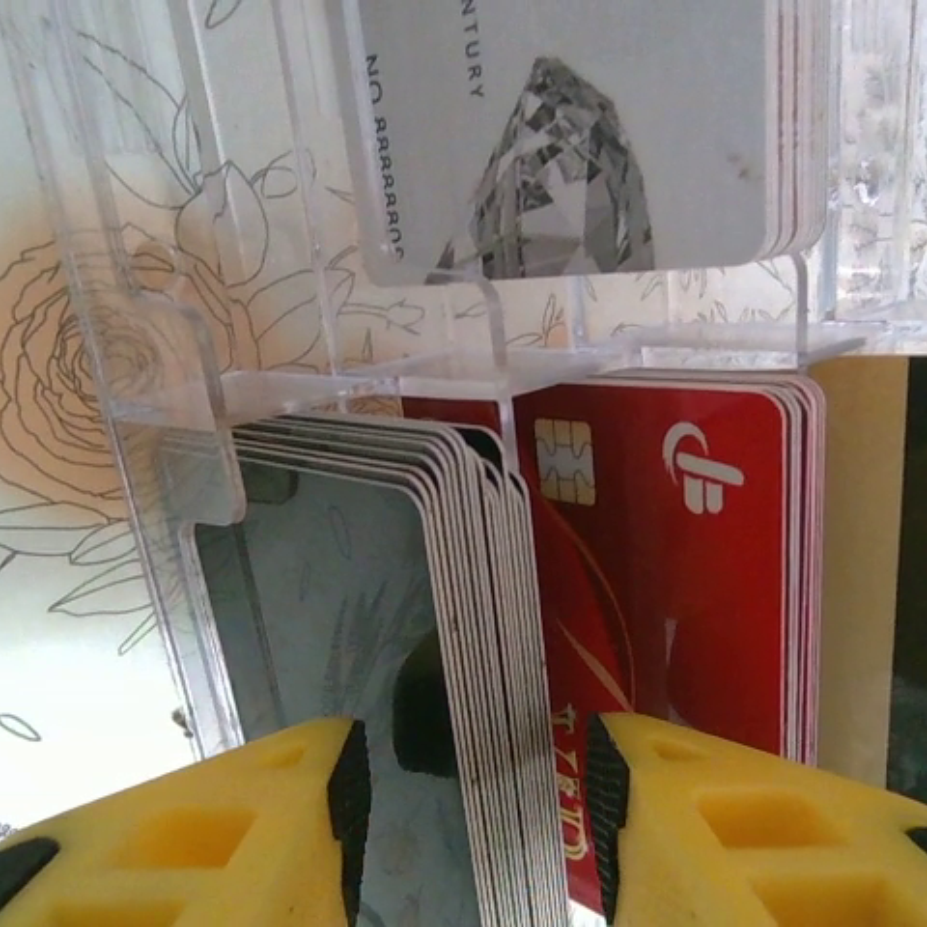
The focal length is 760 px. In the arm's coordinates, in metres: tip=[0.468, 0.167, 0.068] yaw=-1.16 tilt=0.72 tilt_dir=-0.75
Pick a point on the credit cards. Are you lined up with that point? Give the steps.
Credit cards: at (483, 561)
Spot straight below the gripper: (478, 750)
Gap right in the picture ≈ -0.004 m
Gap up in the picture ≈ 0.027 m
Picture right, in the arm's axes = (cos(yaw), sin(yaw)) = (cos(-1.16), sin(-1.16)) = (0.399, -0.917)
Picture up, in the arm's axes = (-sin(yaw), cos(yaw)) = (0.917, 0.399)
Move = gap right · picture right + gap up · picture up = -0.004 · (0.399, -0.917) + 0.027 · (0.917, 0.399) = (0.023, 0.014) m
Target = tip + move = (0.468, 0.167) + (0.023, 0.014) = (0.491, 0.181) m
Length of the move = √(0.023² + 0.014²) = 0.027 m
Lined up (within 0.02 m)? 0.027 ≥ 0.02, so no
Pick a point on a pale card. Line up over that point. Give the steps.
Pale card: at (561, 136)
Spot straight below the gripper: (478, 750)
Gap right in the picture ≈ 0.006 m
Gap up in the picture ≈ 0.072 m
Picture right, in the arm's axes = (cos(yaw), sin(yaw)) = (cos(-1.16), sin(-1.16)) = (0.399, -0.917)
Picture up, in the arm's axes = (-sin(yaw), cos(yaw)) = (0.917, 0.399)
Move = gap right · picture right + gap up · picture up = 0.006 · (0.399, -0.917) + 0.072 · (0.917, 0.399) = (0.068, 0.023) m
Target = tip + move = (0.468, 0.167) + (0.068, 0.023) = (0.536, 0.190) m
Length of the move = √(0.068² + 0.023²) = 0.072 m
Lined up before the move (within 0.02 m)? 0.072 ≥ 0.02, so no
